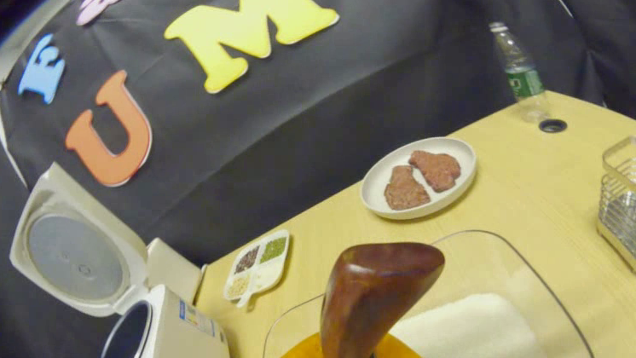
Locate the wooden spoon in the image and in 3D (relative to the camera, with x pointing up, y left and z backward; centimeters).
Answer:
(370, 303), at (-3.9, -1.4, -6.7)

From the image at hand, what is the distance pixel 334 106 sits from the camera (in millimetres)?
598

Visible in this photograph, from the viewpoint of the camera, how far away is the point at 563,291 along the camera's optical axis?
15.3 cm

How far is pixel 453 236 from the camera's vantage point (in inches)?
11.87

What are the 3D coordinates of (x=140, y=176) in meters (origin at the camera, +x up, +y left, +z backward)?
(0.032, 0.491, -0.642)

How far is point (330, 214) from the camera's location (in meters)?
0.524

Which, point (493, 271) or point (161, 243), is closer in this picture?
point (493, 271)

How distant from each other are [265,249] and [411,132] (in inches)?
17.28

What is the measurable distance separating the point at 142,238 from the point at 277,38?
72.2 centimetres

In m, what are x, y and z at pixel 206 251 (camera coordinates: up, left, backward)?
(-0.223, 0.327, -0.722)

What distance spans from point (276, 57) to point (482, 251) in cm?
58.3

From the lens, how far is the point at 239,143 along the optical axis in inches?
24.69

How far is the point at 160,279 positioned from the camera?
47.8cm

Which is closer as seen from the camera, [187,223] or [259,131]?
[259,131]

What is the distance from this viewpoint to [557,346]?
0.376ft

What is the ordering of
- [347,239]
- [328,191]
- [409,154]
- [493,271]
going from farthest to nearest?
[328,191] > [409,154] > [347,239] > [493,271]

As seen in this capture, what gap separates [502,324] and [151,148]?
0.789 metres

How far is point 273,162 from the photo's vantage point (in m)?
0.641
